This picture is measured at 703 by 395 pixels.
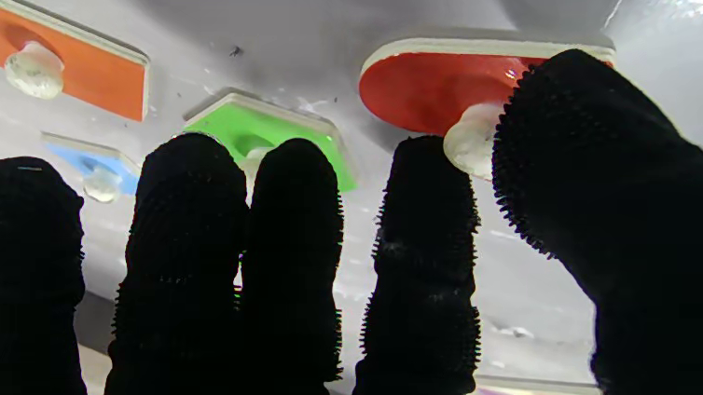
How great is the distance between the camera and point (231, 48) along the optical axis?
10.6 cm

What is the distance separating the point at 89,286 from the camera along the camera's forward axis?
0.49 metres

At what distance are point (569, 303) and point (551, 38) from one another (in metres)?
0.13

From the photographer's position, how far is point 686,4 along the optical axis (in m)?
0.08

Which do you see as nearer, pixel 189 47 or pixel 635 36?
pixel 635 36

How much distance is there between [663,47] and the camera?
8.6 cm

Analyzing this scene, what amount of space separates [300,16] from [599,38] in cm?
4.8

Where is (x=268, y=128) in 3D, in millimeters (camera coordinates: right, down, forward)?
(-21, -17, 127)

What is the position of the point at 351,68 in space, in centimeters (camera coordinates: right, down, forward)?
(0.0, -2.6, 10.5)

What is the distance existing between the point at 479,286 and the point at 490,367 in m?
0.14

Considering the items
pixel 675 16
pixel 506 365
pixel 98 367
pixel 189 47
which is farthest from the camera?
pixel 98 367

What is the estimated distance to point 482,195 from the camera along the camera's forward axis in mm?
140

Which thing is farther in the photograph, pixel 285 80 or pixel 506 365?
pixel 506 365

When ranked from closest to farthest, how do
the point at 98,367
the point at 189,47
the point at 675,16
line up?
the point at 675,16, the point at 189,47, the point at 98,367

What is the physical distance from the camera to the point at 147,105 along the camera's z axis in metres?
0.13

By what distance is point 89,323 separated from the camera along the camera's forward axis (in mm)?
512

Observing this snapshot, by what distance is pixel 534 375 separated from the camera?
0.30m

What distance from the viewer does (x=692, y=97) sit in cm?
9.5

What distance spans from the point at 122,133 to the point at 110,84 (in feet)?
0.11

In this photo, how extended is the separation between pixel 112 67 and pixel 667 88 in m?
0.11

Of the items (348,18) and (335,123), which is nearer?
(348,18)

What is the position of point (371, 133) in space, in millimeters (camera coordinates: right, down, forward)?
(4, -15, 124)
